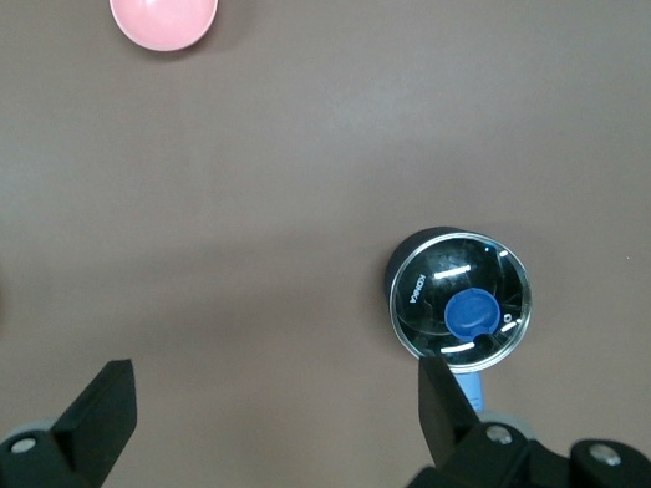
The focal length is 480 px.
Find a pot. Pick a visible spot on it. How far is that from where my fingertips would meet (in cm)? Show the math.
Where the fingertips would meet: pixel (277, 366), depth ≈ 16.4 cm
Pot: pixel (461, 301), depth ≈ 59.8 cm
Forward = object depth - fingertip depth = 59.8 - 16.4 = 43.4 cm
Right of the fingertips ≈ 20.0 cm
Down from the fingertips ≈ 7.8 cm
Total distance = sqrt(forward^2 + right^2 + down^2) = sqrt(43.4^2 + 20.0^2 + 7.8^2) = 48.4 cm
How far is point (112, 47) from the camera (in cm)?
64.9
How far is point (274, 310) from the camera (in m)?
0.67
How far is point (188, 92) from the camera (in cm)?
65.8
